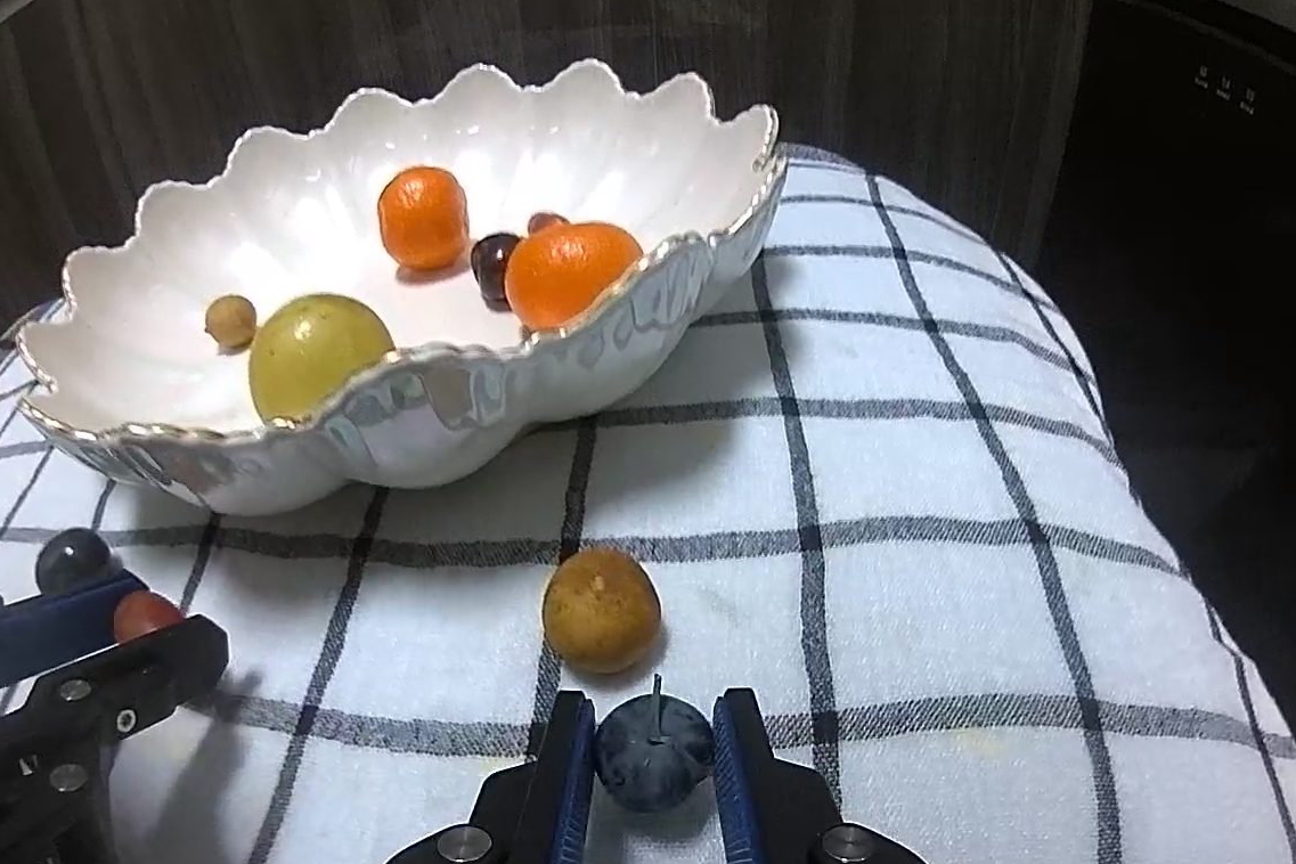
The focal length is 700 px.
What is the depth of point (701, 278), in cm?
16.4
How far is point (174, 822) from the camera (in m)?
0.128
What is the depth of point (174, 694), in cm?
12.1
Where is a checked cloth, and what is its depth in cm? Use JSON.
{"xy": [867, 485], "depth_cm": 18.7}
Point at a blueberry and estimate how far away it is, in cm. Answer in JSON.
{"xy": [652, 747], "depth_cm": 11.2}
